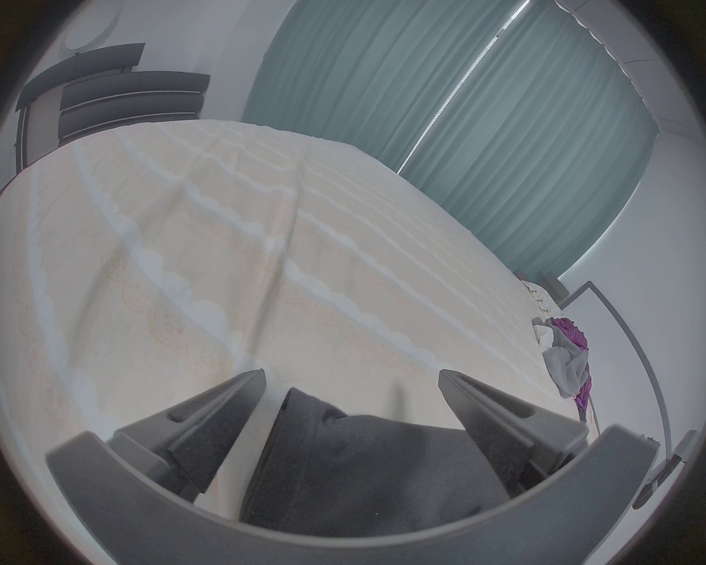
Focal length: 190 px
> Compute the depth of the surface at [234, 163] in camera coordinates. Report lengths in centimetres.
20.8 centimetres
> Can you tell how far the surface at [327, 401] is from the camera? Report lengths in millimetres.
93 millimetres
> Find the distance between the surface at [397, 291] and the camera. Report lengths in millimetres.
194 millimetres
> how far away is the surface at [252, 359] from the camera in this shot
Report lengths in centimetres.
8.8 centimetres
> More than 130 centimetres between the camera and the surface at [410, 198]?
no
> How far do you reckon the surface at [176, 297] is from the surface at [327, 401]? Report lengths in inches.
4.0 inches
